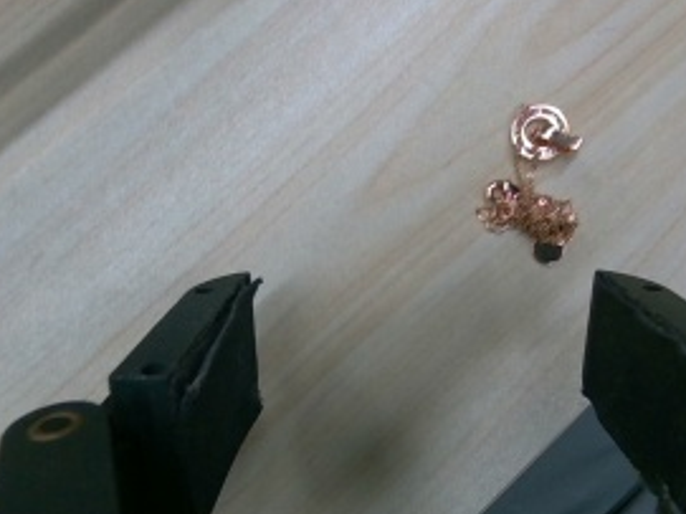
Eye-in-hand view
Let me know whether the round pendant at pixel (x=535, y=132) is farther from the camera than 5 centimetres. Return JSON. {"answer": true}
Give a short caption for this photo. Open gripper above a copper-coloured chain
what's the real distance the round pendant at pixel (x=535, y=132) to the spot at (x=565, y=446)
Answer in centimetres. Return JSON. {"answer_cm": 11.1}
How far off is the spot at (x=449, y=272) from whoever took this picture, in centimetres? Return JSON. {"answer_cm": 11.8}
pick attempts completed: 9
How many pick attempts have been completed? 9 attempts
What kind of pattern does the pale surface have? Wood grain
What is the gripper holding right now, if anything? Nothing
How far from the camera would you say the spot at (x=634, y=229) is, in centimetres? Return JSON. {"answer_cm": 12.0}
